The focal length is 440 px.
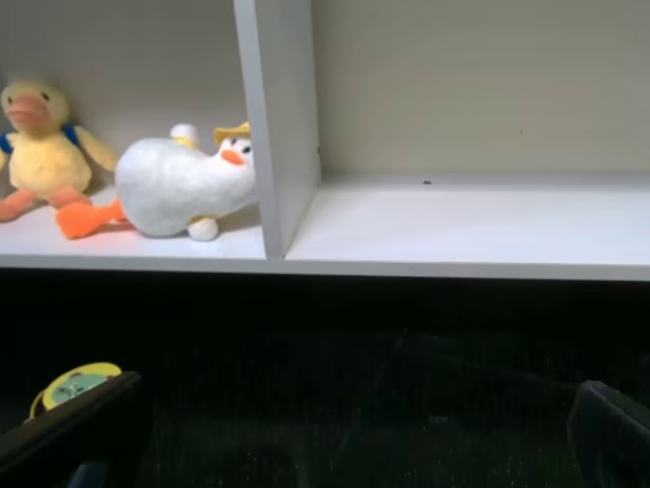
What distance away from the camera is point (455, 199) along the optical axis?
1.312 ft

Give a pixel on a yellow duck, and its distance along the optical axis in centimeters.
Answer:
[29,141], 42.3 centimeters

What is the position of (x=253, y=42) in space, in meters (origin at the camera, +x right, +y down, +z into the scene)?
(-0.041, -0.117, 0.263)

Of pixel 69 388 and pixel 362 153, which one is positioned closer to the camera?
pixel 69 388

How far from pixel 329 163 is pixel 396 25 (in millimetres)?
151

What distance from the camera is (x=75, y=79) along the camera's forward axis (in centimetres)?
46.6

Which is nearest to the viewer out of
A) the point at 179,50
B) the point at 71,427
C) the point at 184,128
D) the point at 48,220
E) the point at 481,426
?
the point at 71,427

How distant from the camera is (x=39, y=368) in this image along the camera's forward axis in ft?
1.231

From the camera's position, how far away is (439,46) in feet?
1.366

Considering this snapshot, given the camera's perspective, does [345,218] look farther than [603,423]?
Yes

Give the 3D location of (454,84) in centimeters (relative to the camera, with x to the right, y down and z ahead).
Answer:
(12.8, -15.7, 42.9)

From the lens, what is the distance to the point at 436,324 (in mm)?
382

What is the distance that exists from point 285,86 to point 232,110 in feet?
0.487

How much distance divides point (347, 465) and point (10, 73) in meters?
0.491

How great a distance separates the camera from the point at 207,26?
0.427 meters

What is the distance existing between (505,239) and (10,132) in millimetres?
455

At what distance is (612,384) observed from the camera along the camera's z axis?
30.4cm

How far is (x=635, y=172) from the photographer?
435 millimetres
